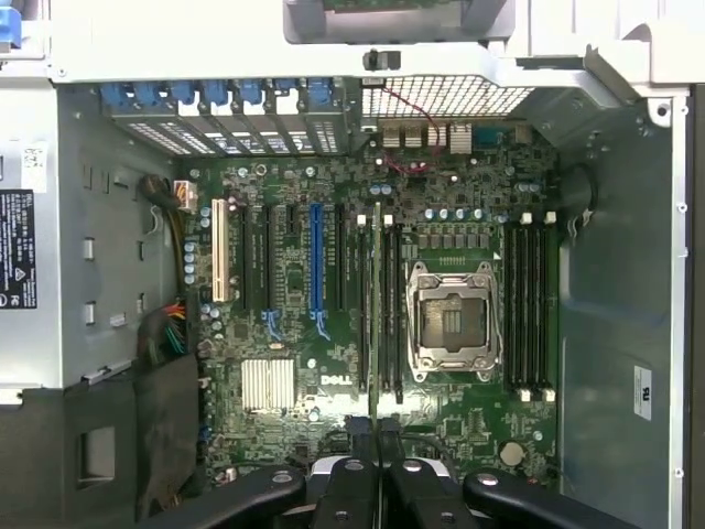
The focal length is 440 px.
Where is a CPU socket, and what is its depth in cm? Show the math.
Pixel: (454, 325)
Edges: (452, 274), (454, 371)
Size in pixels = sqrt((454 - 452)**2 + (371 - 274)**2) = 97 px
Real size ~ 8.4 cm
Depth = focal length * real size / size in pixels = 440 * 8.4 / 97 = 38.1 cm
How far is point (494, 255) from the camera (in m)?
0.38
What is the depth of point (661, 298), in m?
0.24
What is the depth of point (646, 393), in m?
0.26
